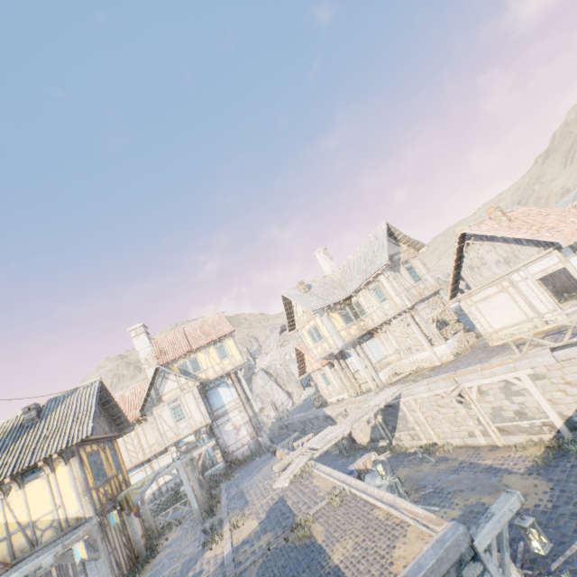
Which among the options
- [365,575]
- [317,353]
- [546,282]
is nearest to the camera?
[365,575]

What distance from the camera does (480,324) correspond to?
1583cm

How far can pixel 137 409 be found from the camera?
23641 mm

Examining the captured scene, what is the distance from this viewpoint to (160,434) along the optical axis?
2203cm

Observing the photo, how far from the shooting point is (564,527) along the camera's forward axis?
7988 mm

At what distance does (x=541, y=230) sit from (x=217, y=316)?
976 inches

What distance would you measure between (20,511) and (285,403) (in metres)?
49.7

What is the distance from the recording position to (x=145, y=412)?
2259cm

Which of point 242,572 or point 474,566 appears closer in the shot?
point 474,566

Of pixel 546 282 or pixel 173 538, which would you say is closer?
pixel 173 538

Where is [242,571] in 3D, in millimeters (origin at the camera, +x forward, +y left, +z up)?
(8008, 1289, -7845)

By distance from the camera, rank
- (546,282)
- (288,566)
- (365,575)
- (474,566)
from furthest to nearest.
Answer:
(546,282), (288,566), (365,575), (474,566)

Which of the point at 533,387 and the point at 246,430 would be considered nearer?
the point at 533,387

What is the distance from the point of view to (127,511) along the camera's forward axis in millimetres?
13656

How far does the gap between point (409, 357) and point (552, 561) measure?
528 inches

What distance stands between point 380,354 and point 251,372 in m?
46.7

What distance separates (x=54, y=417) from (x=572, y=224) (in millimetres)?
25967

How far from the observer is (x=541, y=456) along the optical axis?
11031mm

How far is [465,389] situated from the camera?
1369 centimetres

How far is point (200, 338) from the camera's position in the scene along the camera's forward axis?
1038 inches

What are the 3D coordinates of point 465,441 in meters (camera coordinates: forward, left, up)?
(14.56, -8.94, -7.71)

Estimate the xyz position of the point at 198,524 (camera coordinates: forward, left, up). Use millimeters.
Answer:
(14164, 4404, -11575)

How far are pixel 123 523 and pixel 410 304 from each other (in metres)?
19.3
